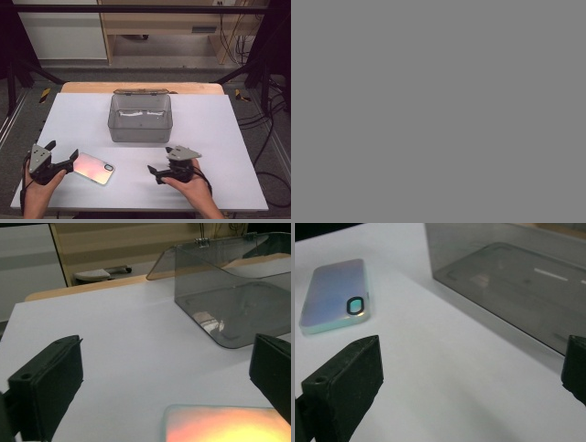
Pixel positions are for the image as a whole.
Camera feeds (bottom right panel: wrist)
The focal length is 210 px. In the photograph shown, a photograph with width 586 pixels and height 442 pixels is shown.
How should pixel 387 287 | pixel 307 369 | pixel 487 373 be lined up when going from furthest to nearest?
pixel 387 287
pixel 307 369
pixel 487 373

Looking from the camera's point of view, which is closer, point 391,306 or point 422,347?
point 422,347

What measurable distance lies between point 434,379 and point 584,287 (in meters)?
0.143

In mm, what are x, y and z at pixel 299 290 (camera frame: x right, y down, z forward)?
(-197, -60, 298)

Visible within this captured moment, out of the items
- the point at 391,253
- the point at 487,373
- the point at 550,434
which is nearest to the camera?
the point at 550,434

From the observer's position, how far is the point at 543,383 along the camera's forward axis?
0.544 feet

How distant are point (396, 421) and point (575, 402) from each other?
13.8cm

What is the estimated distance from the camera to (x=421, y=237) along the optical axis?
394mm

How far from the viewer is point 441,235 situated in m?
0.228

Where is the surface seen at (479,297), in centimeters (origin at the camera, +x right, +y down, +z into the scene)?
(4.5, -4.0, 23.0)

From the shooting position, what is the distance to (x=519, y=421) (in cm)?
14.8

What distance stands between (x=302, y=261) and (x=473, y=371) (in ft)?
1.158

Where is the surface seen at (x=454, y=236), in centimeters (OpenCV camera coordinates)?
(1.5, -10.0, 21.2)

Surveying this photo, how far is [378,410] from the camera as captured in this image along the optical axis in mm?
165

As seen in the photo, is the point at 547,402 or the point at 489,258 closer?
the point at 547,402

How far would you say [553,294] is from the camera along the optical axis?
159 mm

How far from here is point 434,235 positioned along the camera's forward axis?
0.778 feet

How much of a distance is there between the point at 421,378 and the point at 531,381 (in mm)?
94

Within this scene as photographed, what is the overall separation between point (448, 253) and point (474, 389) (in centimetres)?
15.3

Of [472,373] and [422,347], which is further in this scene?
[422,347]

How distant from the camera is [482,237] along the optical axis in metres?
0.192

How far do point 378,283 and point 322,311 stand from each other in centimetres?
8.3

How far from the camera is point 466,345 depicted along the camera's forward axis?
202 mm
